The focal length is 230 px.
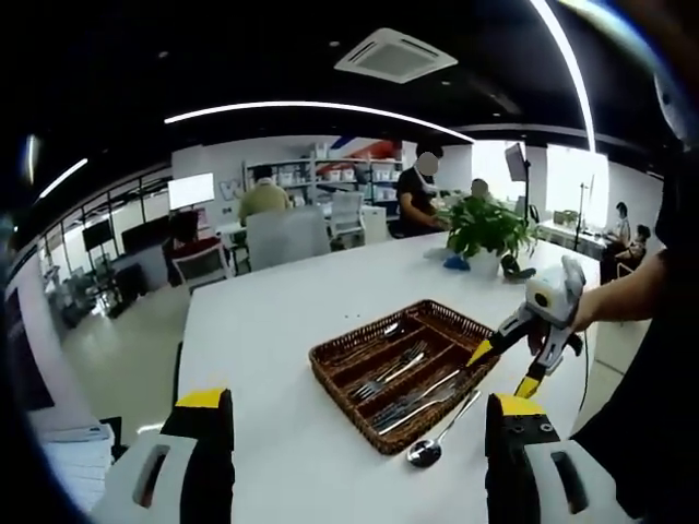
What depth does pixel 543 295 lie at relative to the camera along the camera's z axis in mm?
222

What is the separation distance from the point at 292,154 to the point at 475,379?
5068 mm

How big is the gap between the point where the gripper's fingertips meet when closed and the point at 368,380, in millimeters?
317

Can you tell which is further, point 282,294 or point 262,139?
point 262,139

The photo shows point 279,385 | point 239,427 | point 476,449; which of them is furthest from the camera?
point 279,385

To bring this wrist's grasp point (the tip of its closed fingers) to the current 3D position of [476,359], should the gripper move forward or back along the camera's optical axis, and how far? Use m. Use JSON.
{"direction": "forward", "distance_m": 0.167}

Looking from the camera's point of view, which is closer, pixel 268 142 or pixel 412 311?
pixel 412 311

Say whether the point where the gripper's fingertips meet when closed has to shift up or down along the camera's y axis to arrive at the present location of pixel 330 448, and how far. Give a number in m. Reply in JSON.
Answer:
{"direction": "down", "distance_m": 0.205}

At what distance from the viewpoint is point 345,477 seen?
240mm

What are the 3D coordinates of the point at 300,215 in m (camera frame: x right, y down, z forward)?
(-0.339, -0.369, 1.208)

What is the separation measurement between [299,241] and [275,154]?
400.1cm

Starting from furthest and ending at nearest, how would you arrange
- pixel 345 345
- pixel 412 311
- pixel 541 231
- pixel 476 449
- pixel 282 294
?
pixel 541 231 > pixel 282 294 > pixel 412 311 > pixel 345 345 > pixel 476 449

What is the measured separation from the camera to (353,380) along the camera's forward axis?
0.41 meters

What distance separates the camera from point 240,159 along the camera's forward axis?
374.5cm

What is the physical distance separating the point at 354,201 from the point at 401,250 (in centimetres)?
181.9

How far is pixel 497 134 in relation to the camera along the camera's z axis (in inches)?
151.84

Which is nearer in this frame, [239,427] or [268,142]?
[239,427]

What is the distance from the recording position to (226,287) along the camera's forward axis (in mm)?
805

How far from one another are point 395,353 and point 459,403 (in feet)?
0.56

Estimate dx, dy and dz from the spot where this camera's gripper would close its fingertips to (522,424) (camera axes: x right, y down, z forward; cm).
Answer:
(6.6, 0.6, -6.3)

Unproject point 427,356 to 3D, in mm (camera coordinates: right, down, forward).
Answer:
(138, 156, 458)

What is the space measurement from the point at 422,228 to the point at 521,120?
3991 millimetres

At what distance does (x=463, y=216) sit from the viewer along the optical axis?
0.75 meters

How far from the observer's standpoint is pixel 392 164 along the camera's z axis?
16.106 ft

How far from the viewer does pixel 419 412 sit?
1.108 ft

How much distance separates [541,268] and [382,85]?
10.919 ft

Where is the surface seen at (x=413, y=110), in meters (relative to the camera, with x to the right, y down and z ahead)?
(0.993, -3.341, 3.503)
